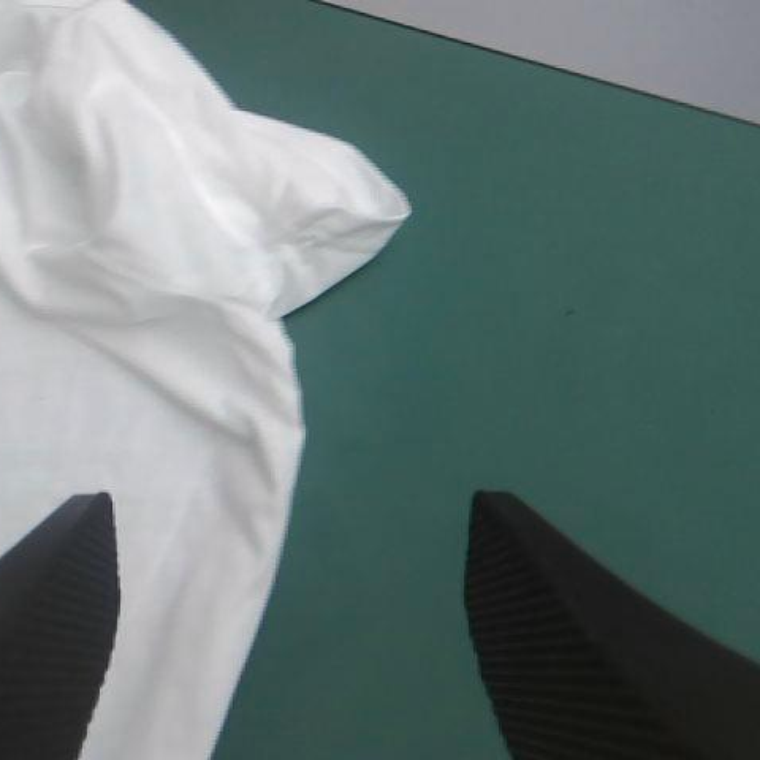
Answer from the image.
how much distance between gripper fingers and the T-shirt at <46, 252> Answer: 286 millimeters
